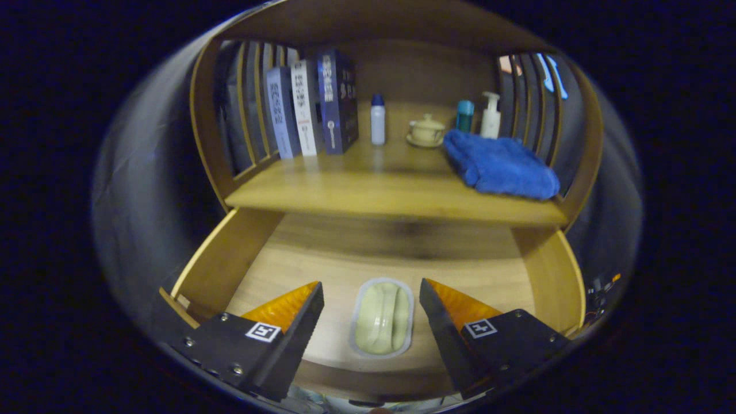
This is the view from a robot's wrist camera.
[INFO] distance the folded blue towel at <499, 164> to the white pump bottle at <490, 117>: 226 millimetres
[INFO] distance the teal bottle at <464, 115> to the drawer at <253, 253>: 514 millimetres
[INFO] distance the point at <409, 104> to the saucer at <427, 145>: 155 millimetres
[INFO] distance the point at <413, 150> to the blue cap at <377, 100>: 148 millimetres
